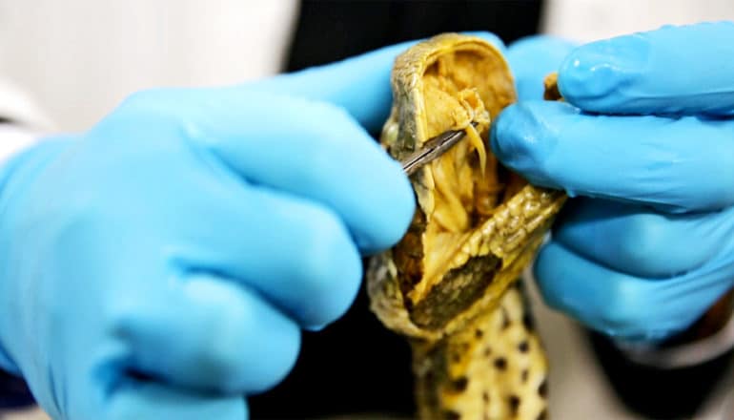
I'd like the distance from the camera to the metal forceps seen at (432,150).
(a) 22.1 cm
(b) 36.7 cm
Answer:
(a)
